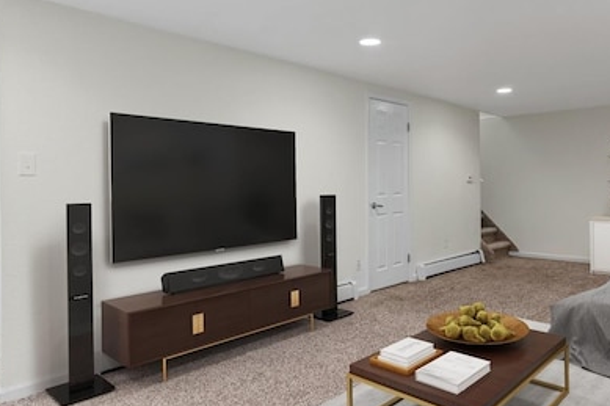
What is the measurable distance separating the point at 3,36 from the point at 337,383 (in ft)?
9.30

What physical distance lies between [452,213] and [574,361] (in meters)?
3.63

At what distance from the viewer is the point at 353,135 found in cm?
511

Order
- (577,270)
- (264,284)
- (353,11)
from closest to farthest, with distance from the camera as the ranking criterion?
(353,11)
(264,284)
(577,270)

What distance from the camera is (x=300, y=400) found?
2.80 metres

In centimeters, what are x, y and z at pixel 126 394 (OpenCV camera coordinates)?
(-104, 112, 301)

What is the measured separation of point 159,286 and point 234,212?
78cm

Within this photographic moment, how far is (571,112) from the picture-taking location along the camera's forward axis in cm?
713

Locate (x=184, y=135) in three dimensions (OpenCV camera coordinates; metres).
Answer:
(-0.87, -0.50, 3.61)

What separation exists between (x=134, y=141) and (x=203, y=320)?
1.28 m

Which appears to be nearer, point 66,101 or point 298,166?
point 66,101

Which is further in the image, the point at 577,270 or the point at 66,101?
the point at 577,270

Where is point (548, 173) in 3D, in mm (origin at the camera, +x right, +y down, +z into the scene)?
(3870, -475, 7409)

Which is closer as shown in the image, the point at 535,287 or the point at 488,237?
the point at 535,287

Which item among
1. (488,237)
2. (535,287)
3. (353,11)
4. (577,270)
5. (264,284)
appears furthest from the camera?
(488,237)

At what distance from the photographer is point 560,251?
24.1 feet

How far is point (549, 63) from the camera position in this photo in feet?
14.2

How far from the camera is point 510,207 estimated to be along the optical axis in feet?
26.0

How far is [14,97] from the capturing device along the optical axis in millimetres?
2988

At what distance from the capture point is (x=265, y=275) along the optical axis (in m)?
3.95

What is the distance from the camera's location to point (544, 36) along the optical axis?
353 cm

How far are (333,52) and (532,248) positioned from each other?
5.36 meters

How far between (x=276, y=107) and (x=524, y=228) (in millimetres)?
5272
